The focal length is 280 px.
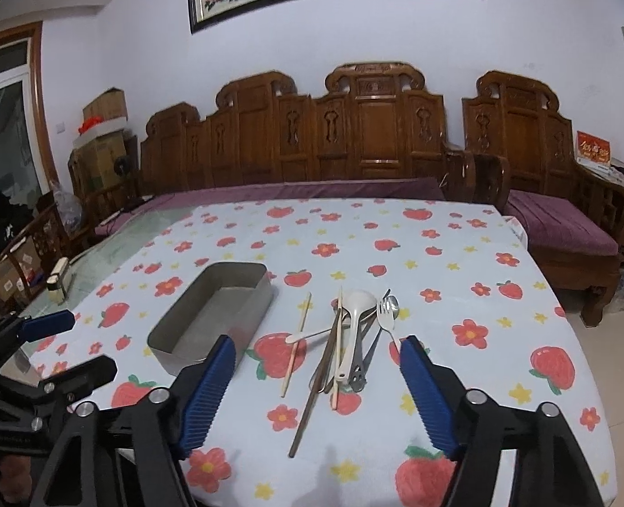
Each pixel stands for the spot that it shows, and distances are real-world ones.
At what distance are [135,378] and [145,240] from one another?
1.922 feet

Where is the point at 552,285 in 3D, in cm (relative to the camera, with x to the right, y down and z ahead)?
(89.3, 10.0, 73.9)

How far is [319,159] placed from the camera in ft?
4.717

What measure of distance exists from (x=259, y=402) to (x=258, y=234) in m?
0.464

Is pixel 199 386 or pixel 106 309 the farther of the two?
pixel 106 309

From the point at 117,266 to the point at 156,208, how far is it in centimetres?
100.9

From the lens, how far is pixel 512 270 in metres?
0.434

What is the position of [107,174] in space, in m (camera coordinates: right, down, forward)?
(-1.522, -0.615, 1.606)

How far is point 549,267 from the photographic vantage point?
721 millimetres

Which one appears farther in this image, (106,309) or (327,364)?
(106,309)

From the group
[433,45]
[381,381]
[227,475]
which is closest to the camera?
[227,475]

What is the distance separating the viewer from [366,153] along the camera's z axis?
1356mm

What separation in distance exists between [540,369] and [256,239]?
0.624m

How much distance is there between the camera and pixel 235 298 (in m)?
0.464

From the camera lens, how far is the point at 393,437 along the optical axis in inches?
8.95

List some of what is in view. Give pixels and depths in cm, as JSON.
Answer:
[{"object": "single pale chopstick", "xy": [295, 345], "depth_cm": 35.6}, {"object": "white ladle-like spoon", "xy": [355, 322], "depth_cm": 36.1}, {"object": "metal fork", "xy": [385, 322], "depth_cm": 37.4}]

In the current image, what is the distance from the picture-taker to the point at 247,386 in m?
0.307

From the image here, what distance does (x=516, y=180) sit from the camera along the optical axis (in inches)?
44.30
